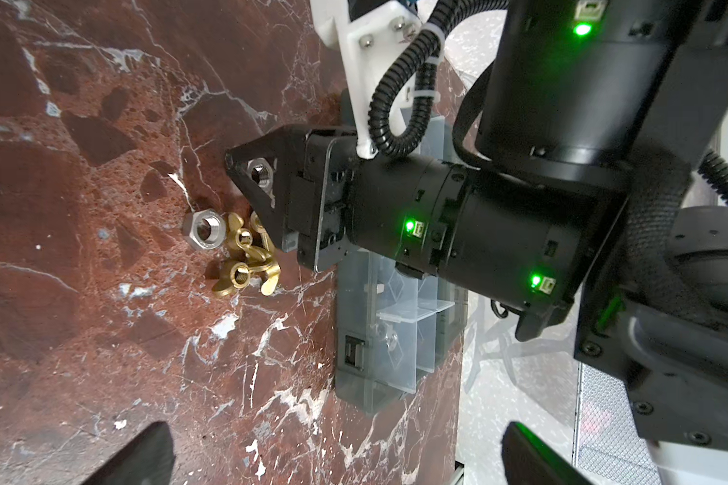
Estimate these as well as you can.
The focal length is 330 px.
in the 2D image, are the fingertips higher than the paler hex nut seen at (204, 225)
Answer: no
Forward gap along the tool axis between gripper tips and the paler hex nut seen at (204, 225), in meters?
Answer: around 0.145 m
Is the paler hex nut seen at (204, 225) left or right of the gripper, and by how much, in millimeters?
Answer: left: 89 mm
